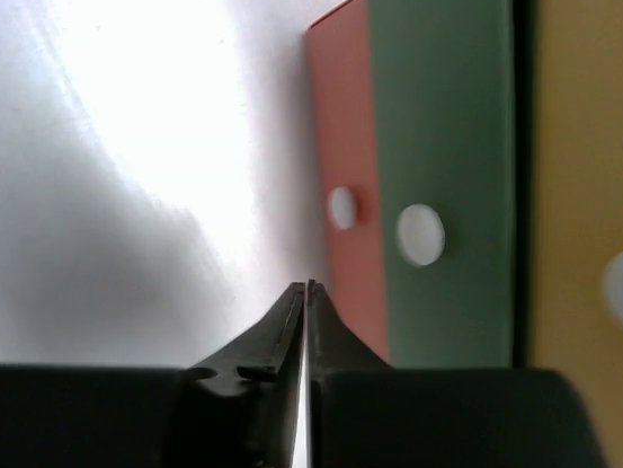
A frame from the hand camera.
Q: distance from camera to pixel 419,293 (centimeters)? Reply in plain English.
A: The depth of pixel 419,293 is 18 centimeters.
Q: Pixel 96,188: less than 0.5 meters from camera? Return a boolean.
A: true
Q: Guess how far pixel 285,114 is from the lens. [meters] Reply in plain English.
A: Pixel 285,114 is at a depth of 0.24 meters.
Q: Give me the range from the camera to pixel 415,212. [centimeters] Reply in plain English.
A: The z-distance from the camera to pixel 415,212 is 16 centimeters.
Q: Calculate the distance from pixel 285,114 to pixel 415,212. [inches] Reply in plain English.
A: Pixel 415,212 lies at a distance from pixel 285,114 of about 4 inches.
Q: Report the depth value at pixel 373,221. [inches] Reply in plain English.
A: The distance between the lens and pixel 373,221 is 8 inches.
